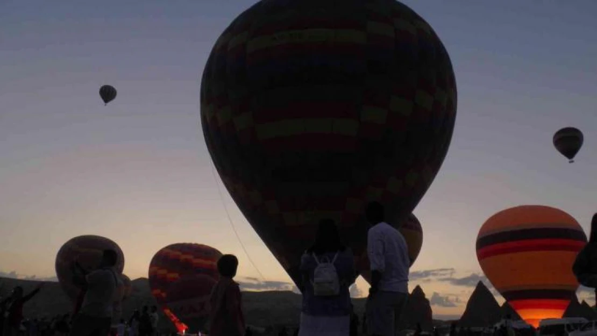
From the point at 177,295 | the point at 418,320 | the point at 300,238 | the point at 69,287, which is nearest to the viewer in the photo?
the point at 300,238

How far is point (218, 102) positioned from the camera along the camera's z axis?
16.7 metres

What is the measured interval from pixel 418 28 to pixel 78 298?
12210 millimetres

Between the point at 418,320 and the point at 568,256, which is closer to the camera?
the point at 568,256

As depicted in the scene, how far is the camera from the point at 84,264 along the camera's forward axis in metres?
34.8

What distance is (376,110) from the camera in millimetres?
15023

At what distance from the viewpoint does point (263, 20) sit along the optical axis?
1627cm

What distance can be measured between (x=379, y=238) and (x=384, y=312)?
2.38ft

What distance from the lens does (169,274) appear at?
123 feet

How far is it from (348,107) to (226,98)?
354cm

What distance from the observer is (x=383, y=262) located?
593cm

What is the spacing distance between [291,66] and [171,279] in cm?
2528

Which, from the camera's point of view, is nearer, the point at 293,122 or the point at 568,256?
the point at 293,122

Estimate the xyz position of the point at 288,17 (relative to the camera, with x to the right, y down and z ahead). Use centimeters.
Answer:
(-28, -397, 1588)

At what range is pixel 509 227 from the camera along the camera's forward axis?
106 feet

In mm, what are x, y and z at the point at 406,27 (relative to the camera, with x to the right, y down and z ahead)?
(2936, -3817, 16297)

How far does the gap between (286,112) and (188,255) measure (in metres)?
24.7

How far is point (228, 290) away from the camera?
6.58 metres

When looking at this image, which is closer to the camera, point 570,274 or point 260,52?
point 260,52

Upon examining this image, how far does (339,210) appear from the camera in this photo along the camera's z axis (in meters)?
14.8

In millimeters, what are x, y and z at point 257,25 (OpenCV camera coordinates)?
(-1111, -3850, 16250)

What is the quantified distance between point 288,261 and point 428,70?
6.37m

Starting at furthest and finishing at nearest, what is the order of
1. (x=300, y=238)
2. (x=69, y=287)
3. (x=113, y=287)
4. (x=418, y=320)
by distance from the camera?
(x=418, y=320) > (x=69, y=287) > (x=300, y=238) > (x=113, y=287)
